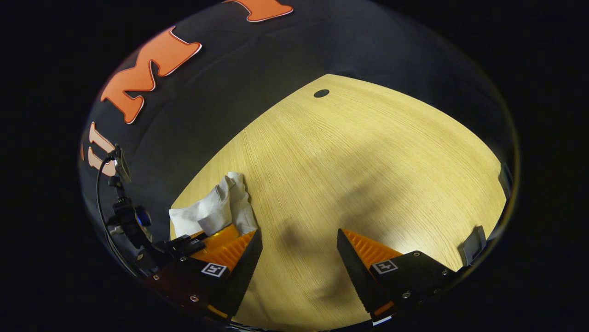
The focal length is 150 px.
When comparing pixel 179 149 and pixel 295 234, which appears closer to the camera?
pixel 295 234

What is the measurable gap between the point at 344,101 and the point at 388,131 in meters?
0.172

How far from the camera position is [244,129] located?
558 mm

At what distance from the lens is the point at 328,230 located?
21.2cm

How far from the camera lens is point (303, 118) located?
39.9 centimetres

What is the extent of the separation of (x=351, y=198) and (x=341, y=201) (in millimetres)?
18

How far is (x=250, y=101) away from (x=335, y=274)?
0.611 metres

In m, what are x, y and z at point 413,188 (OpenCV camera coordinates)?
(0.182, 0.032, 0.172)

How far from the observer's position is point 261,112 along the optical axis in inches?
21.43

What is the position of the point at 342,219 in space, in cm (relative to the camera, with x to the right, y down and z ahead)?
(7.3, 8.8, 21.0)

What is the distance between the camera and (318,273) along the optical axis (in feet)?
0.580

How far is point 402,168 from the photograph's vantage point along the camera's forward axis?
0.645 ft

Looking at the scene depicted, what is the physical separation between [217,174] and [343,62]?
0.734m

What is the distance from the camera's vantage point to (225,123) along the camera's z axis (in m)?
0.504

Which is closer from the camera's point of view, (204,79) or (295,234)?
(295,234)

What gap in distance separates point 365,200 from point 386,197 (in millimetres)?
35

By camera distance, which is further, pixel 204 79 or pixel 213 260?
pixel 204 79

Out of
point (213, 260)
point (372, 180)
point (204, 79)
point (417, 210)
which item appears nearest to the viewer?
point (213, 260)

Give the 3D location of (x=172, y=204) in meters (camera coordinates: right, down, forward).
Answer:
(-0.760, 0.243, 0.654)

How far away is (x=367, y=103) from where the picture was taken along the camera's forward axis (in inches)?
12.08

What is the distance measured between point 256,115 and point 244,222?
461 millimetres

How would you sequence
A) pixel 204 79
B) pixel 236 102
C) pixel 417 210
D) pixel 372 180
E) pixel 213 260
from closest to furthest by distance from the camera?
1. pixel 213 260
2. pixel 417 210
3. pixel 372 180
4. pixel 204 79
5. pixel 236 102

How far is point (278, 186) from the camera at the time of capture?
0.313 metres
